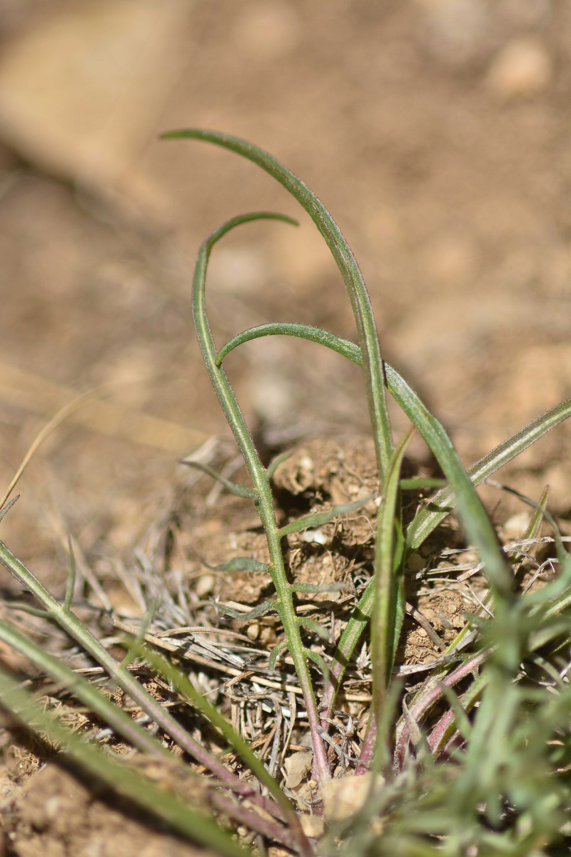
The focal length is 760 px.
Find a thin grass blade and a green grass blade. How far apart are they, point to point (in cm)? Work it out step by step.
Thin grass blade: at (343, 267), depth: about 11.8 cm
Green grass blade: at (257, 481), depth: about 12.3 cm
Offset in the image plane: about 3.6 cm
Depth offset = 12.3 - 11.8 = 0.5 cm
Distance = sqrt(offset in the image plane^2 + depth offset^2) = sqrt(3.6^2 + 0.5^2) = 3.6 cm
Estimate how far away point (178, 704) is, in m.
0.127
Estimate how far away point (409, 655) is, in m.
0.121
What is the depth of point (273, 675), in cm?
12.7
